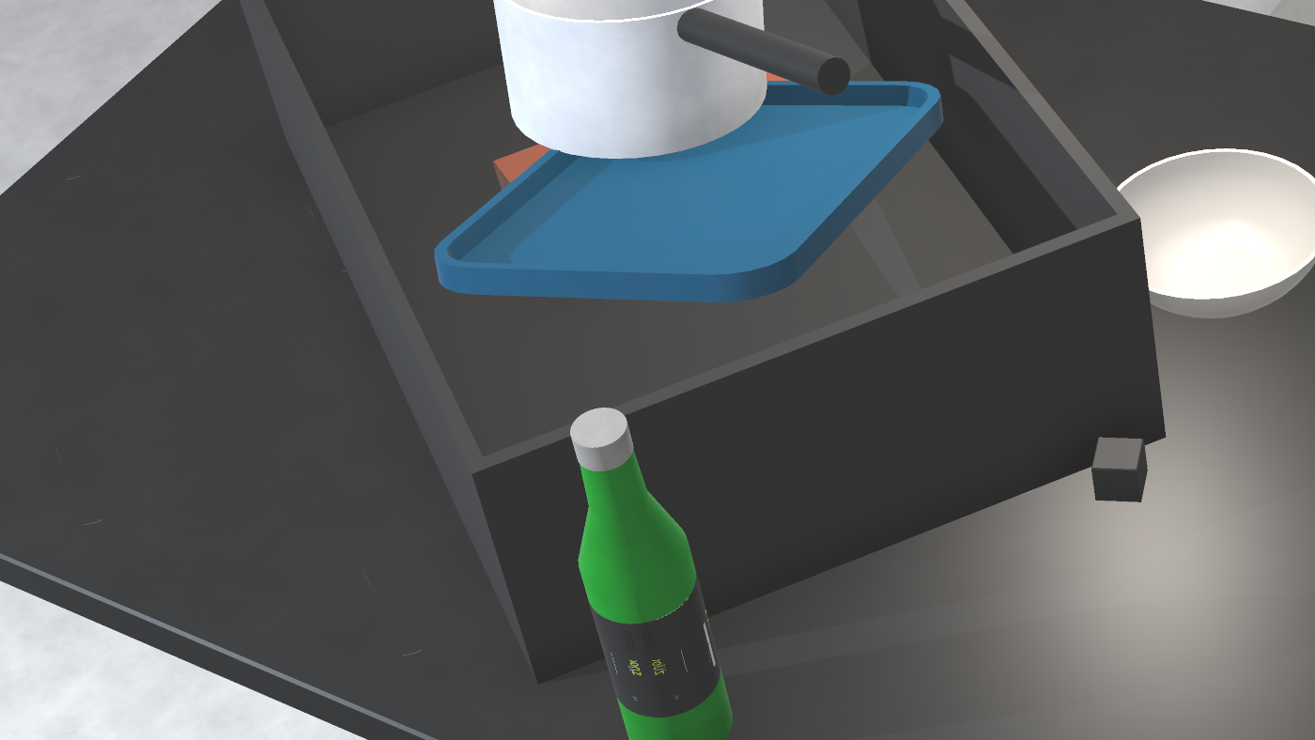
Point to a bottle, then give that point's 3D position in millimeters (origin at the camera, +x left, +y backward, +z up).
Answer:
(645,594), at (6, -1705, -119)

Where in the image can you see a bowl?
(1223, 230)

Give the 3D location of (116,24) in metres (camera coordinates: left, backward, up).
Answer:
(0.632, -3.773, 0.404)

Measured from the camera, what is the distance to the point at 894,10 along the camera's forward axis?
2.121 metres

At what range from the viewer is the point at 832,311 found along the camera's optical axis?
205.0 centimetres

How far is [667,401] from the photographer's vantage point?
1.765 metres

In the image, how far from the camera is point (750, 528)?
6.046 feet

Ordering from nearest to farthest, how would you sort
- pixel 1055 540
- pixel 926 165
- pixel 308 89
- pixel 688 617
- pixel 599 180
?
pixel 688 617 → pixel 1055 540 → pixel 599 180 → pixel 926 165 → pixel 308 89

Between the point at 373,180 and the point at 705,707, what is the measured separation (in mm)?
610

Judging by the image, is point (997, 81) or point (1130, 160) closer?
point (997, 81)

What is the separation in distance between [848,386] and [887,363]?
0.025m

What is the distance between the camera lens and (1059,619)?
182.1 centimetres

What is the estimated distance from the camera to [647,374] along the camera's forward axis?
2.038m

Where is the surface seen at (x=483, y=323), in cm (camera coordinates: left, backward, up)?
(11.4, -210.6, 3.0)

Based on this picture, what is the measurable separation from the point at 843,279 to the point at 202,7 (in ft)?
6.079

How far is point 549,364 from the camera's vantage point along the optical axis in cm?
206.3

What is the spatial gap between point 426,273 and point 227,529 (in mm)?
247

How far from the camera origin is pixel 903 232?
209.5 cm

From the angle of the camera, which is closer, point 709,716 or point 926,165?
point 709,716
